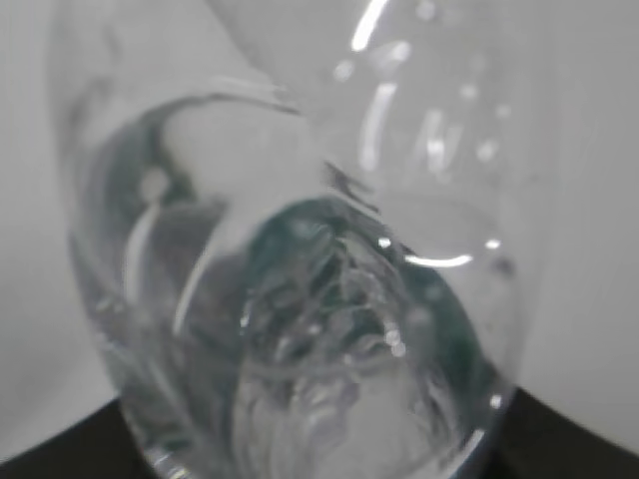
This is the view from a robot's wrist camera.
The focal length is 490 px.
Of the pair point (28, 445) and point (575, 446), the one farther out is point (28, 445).
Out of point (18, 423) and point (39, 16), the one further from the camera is point (39, 16).
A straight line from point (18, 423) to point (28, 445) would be 0.3 inches long.
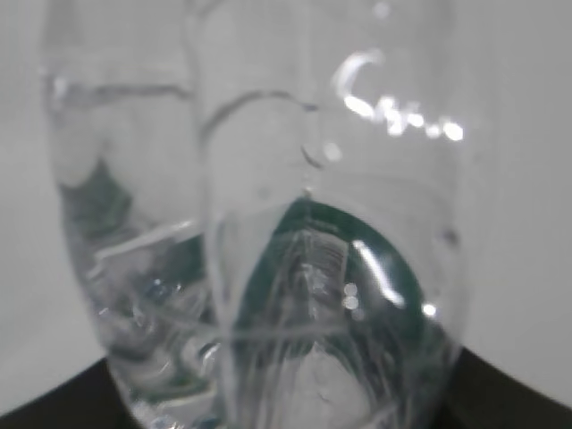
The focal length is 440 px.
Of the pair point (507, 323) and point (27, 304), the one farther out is point (507, 323).
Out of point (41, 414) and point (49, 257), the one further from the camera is point (49, 257).
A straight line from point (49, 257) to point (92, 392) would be 8.4 inches long.
